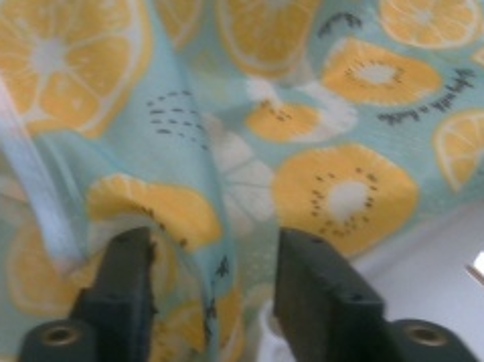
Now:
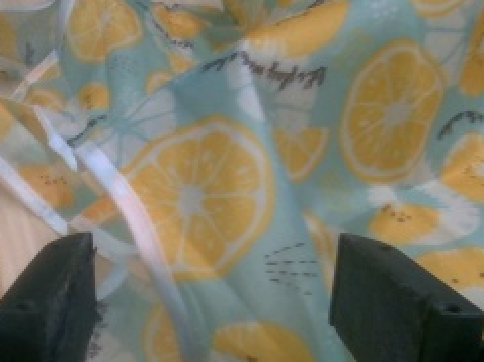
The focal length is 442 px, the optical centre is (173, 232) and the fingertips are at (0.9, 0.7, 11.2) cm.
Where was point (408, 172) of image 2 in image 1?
[288, 69]
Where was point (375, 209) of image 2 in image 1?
[254, 102]
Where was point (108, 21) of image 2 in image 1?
out of view
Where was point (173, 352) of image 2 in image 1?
[34, 271]
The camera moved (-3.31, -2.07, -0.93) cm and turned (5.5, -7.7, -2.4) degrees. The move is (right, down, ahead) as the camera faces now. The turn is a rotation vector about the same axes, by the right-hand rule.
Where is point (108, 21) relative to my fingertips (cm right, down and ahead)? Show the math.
Same point in image 1: out of view, so can't triangulate
Estimated depth ≈ 25.4 cm
Right of the camera = (x − centre x) × depth ÷ focal length = (108 − 173) × 25.4 ÷ 442 = -3.7 cm
Down from the camera = (y − centre y) × depth ÷ focal length = (21 − 232) × 25.4 ÷ 442 = -12.1 cm
From the fingertips = (right, down, depth) − fingertips = (-3.7, -12.1, 25.4) − (0.9, 0.7, 11.2) = (-4.6, -12.8, 14.2) cm
Would closing now pinch that exact spot? no
